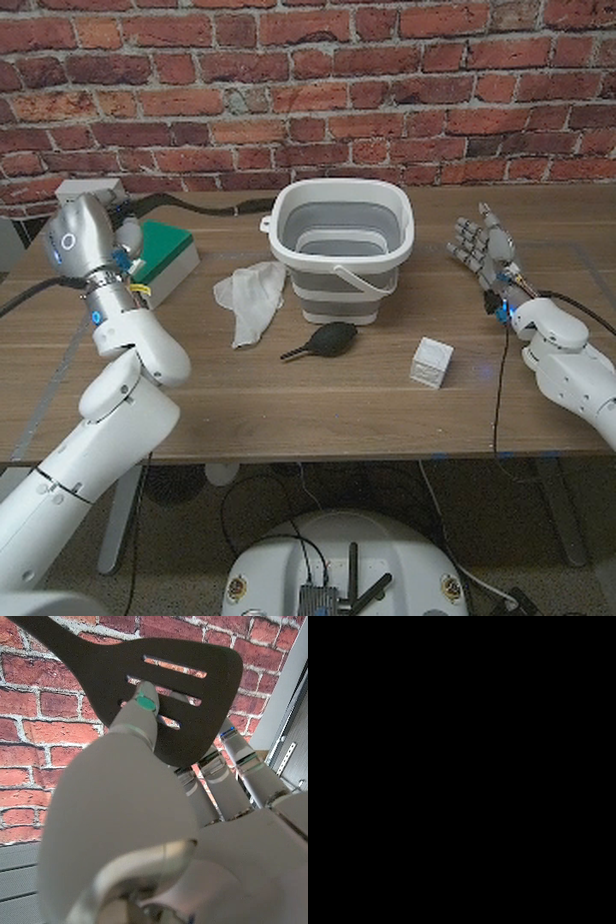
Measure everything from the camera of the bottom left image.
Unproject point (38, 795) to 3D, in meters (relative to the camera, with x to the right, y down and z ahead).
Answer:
(-0.361, 0.079, 0.678)

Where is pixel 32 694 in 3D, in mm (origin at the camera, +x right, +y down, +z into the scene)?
(-299, -174, 538)

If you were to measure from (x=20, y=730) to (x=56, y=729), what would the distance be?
0.272ft

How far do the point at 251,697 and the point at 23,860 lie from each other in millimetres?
1782

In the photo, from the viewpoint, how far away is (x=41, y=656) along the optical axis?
510 millimetres

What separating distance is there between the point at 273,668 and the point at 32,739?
0.85 metres

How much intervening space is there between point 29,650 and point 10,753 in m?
0.26

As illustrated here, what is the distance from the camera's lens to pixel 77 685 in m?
0.56

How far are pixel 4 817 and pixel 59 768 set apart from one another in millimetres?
240

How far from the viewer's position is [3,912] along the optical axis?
4.271 ft

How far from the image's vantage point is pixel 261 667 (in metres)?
0.67

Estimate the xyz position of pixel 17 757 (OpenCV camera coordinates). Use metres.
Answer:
(-0.379, -0.031, 0.610)

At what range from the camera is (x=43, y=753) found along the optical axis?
2.015ft

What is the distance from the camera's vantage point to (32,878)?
58.06 inches

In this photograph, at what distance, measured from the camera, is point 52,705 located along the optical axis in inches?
22.16

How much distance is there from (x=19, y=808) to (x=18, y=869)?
1080 millimetres

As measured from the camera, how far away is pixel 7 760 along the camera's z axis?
60.8 cm

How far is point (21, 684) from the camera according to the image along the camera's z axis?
0.53 meters
